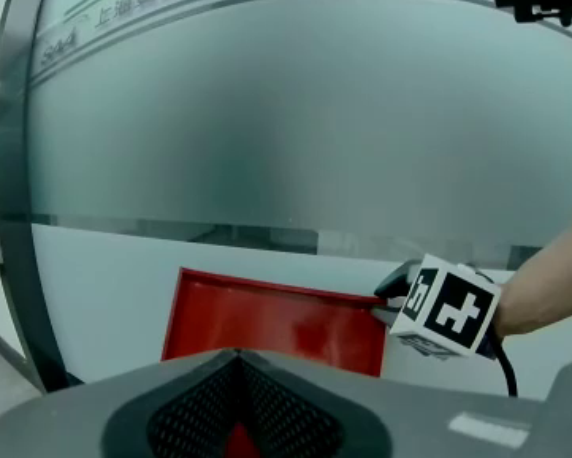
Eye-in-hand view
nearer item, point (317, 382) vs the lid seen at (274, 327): Point (317, 382)
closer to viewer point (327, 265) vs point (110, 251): Point (327, 265)
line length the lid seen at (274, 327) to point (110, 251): 16 inches
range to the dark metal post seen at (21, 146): 17 inches
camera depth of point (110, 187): 17 inches
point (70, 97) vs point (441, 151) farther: Point (70, 97)
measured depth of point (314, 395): 3 inches
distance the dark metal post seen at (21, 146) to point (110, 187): 18 inches
